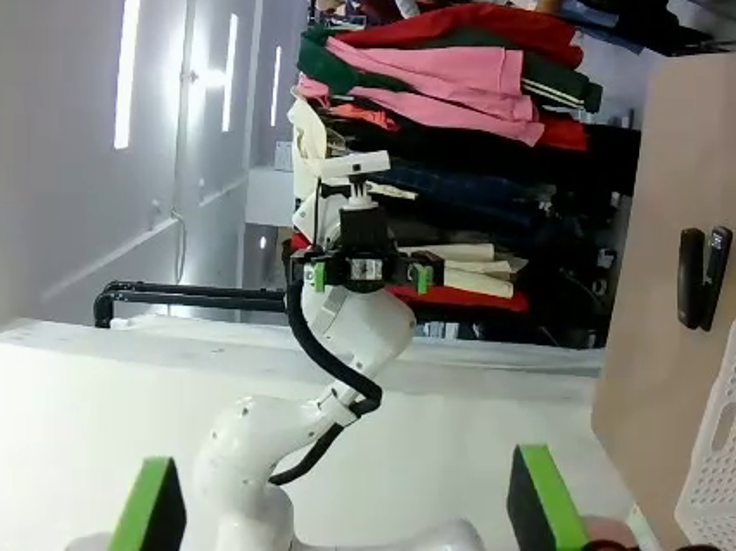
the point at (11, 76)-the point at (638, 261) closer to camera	the point at (638, 261)
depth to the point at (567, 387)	209 cm
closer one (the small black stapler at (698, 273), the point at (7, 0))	the small black stapler at (698, 273)
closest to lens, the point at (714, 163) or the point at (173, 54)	the point at (714, 163)
